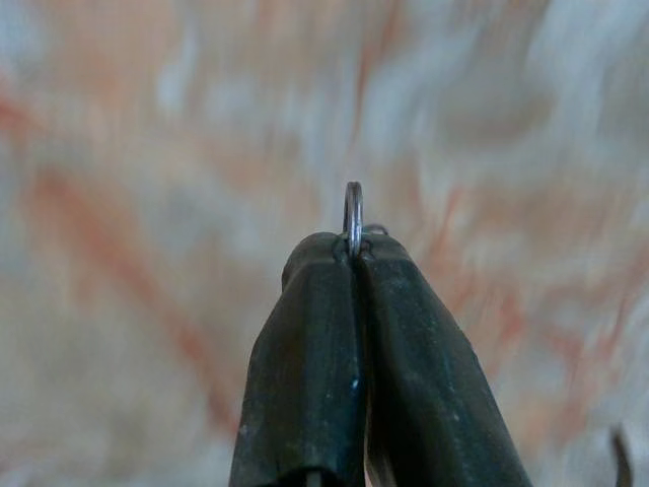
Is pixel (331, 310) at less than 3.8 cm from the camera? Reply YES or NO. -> NO
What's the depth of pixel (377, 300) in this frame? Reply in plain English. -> The depth is 6.6 cm.
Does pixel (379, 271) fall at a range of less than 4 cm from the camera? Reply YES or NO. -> NO
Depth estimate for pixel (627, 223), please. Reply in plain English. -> Estimated at 25.5 cm.
